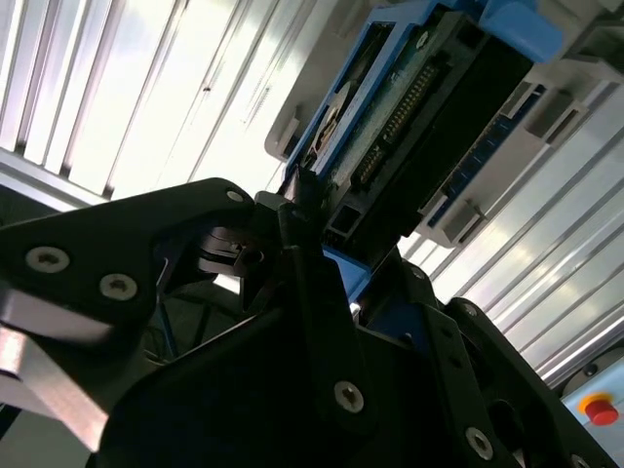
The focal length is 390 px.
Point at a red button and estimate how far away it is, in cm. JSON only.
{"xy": [601, 411], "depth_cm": 42.0}
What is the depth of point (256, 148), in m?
0.336
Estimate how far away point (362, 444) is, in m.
0.063
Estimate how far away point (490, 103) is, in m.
0.103
